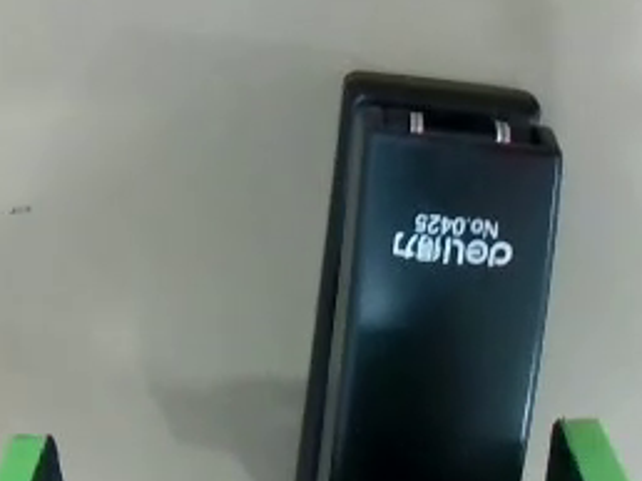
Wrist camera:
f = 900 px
distance from the point at (x=476, y=295) to the small black desk stapler located at (x=434, y=377)? Answer in millimetres. Just the number.
13
Who's farther from the camera here, the point at (x=138, y=228) or the small black desk stapler located at (x=434, y=377)?
point at (x=138, y=228)
Estimate the true distance between the point at (x=513, y=213) and the point at (x=220, y=342). Answer in millimetres. Just the number.
69
The point at (x=220, y=342) — depth? Answer in millimetres. Just the number.
168
Guess how far the point at (x=162, y=90) is from the lens. Answer in millimetres. Just the number.
149
dist the point at (x=162, y=90) to the point at (x=456, y=342)? Answer in millimetres. Just the number.
66
